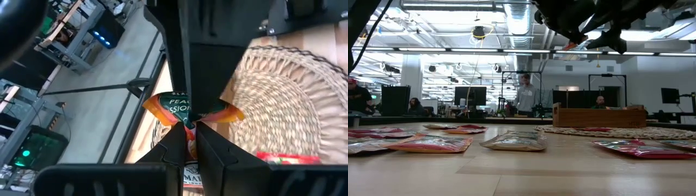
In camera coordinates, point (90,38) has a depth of 3.58 m.
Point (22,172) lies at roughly 2.35 m from the camera.
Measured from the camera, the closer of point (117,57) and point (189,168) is point (189,168).
